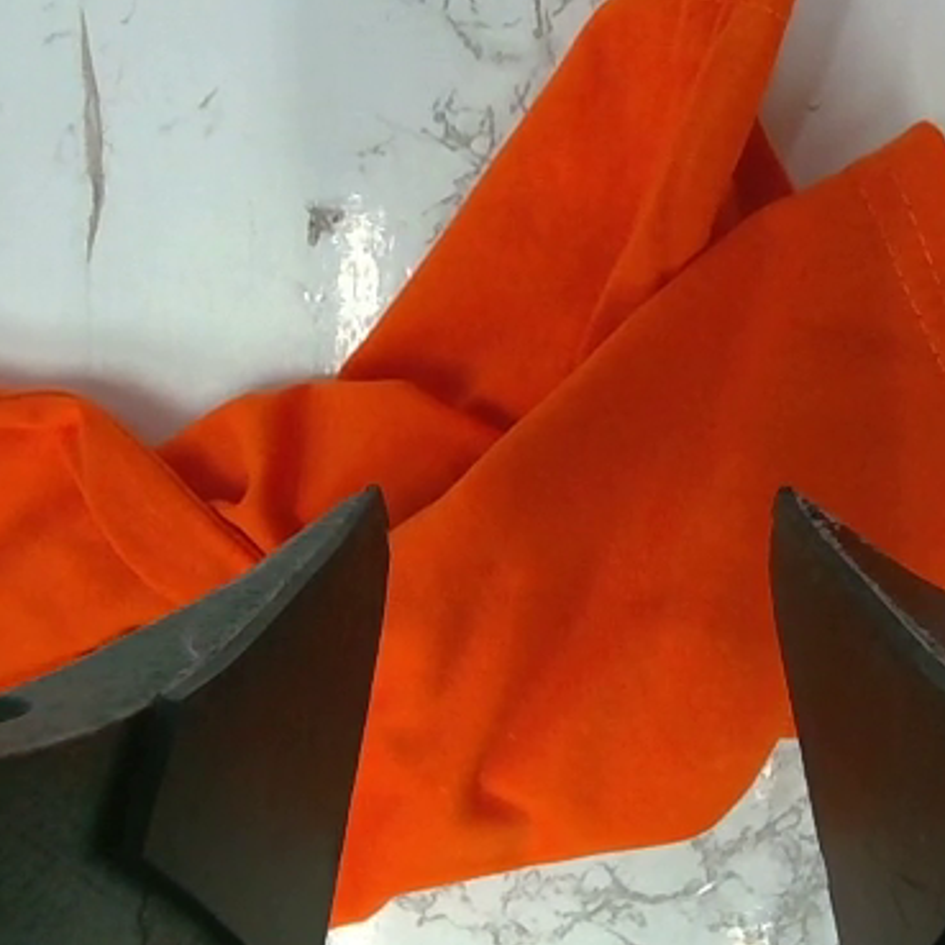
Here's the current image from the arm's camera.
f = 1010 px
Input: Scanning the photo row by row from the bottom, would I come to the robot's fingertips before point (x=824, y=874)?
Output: No.
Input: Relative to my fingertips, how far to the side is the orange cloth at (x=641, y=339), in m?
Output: Right 0.012 metres.
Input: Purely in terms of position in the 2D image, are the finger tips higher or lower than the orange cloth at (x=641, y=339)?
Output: Lower.
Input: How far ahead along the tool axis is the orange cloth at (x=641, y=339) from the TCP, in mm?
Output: 44 millimetres.
